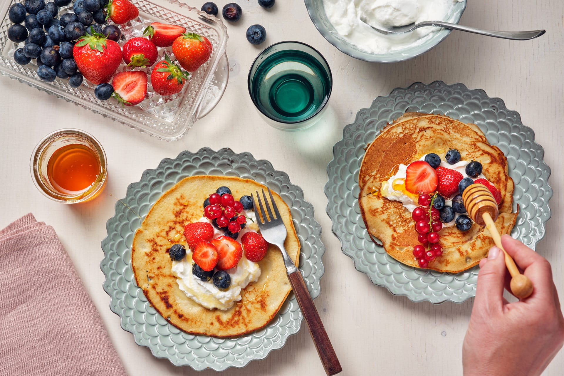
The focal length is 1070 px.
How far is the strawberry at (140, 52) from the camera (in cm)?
124.1
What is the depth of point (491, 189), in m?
1.219
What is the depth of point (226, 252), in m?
1.221
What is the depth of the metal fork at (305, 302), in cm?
121.2
